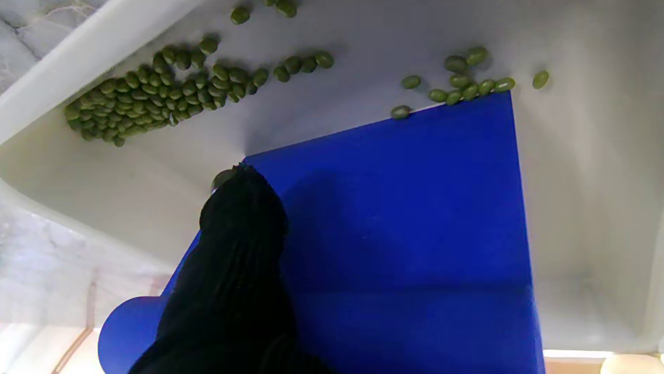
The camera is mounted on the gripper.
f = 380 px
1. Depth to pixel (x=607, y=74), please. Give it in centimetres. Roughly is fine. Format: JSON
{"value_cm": 12}
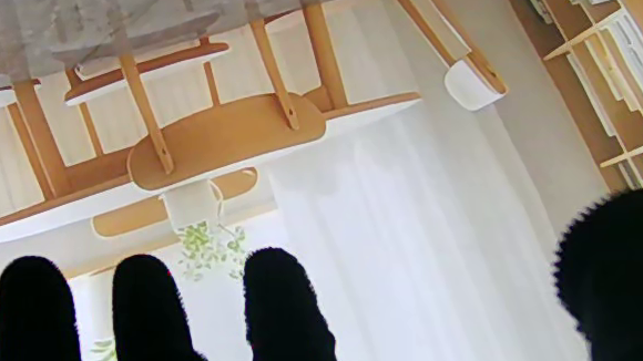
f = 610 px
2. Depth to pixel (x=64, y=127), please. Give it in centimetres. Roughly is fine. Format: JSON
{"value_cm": 50}
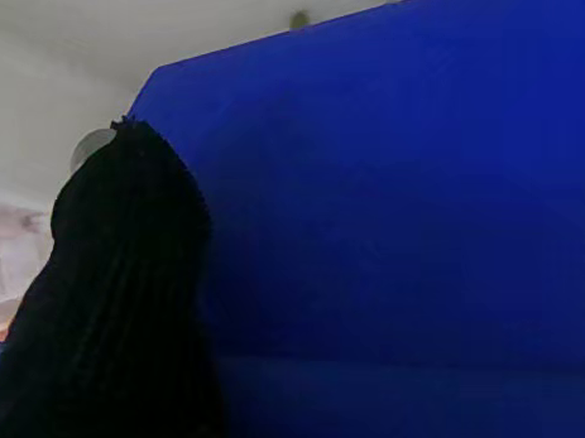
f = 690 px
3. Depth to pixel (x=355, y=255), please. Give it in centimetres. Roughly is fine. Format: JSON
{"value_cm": 10}
